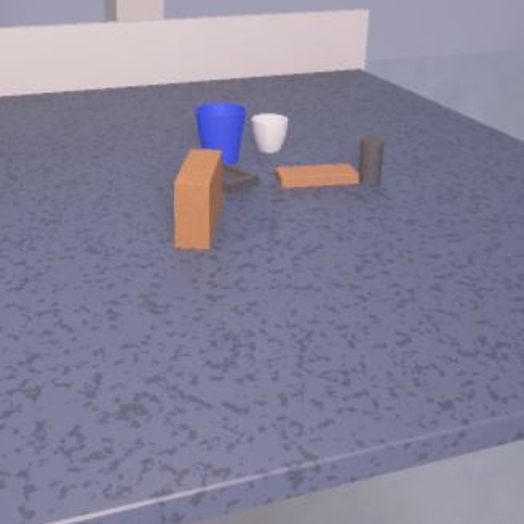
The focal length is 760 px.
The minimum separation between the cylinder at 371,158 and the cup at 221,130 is 17.6 centimeters.
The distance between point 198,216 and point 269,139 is 35.6 centimeters.
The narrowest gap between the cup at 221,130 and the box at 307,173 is 7.9 centimeters.
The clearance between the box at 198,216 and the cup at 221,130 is 15.5 centimeters.
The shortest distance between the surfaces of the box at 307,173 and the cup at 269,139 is 10.2 centimeters.
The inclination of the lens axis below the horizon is 27 degrees.
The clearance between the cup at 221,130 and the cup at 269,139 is 3.2 centimeters.
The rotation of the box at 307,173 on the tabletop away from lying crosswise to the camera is 12 degrees.
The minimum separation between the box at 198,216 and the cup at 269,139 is 23.1 centimeters.
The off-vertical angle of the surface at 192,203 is 0 degrees.
